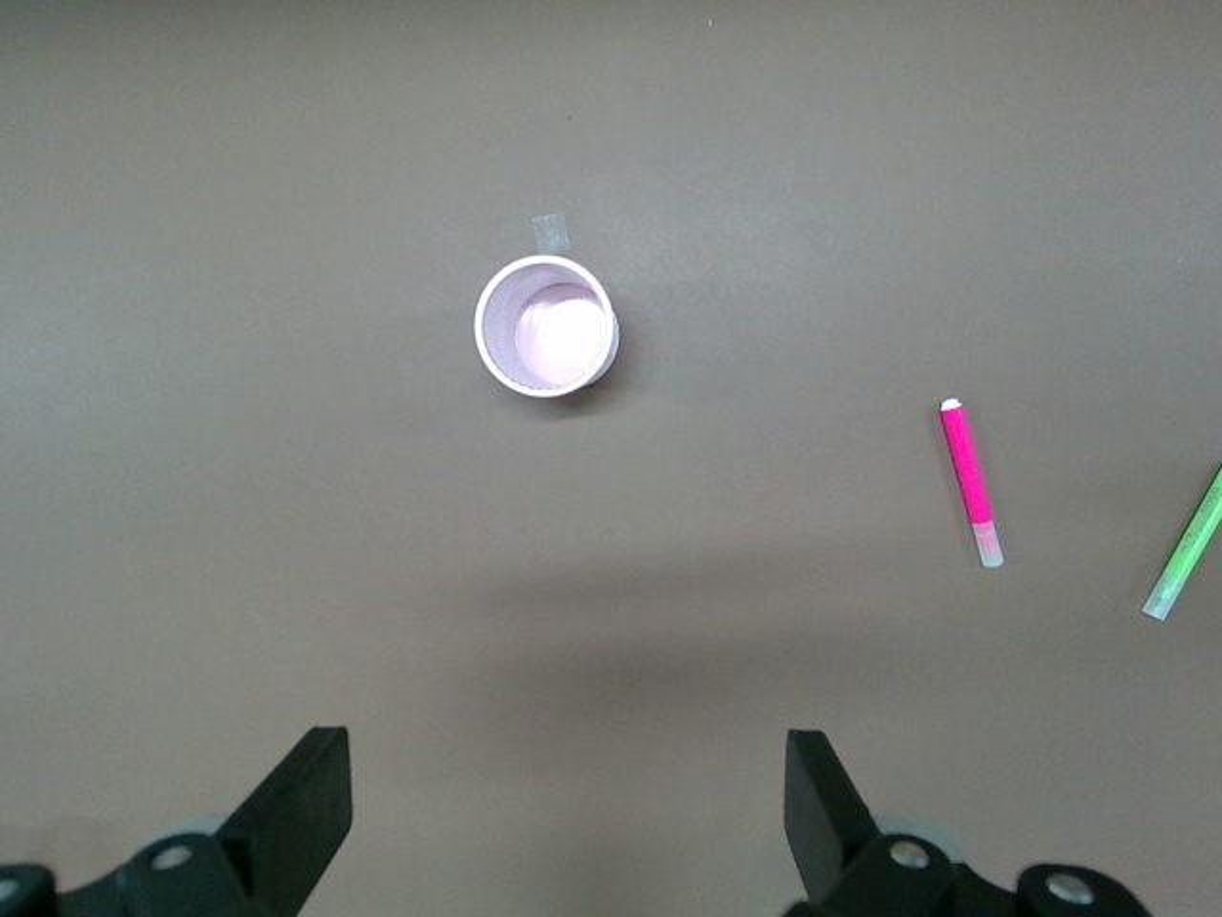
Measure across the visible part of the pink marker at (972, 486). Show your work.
Actual span ≈ 13.4 cm
Opposite edges: (949, 399), (993, 565)
Span in pixels = √((993 − 949)² + (565 − 399)²) = 172 px
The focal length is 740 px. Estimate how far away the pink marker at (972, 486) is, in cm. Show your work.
Distance = focal length × actual span ÷ span in pixels = 740 × 13.4 ÷ 172 = 57.7 cm
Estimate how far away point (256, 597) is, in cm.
60.6
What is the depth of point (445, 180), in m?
0.560
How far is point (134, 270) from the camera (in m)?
0.582
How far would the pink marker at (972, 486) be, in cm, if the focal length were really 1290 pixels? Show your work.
Distance = focal length × actual span ÷ span in pixels = 1290 × 13.4 ÷ 172 = 100.5 cm
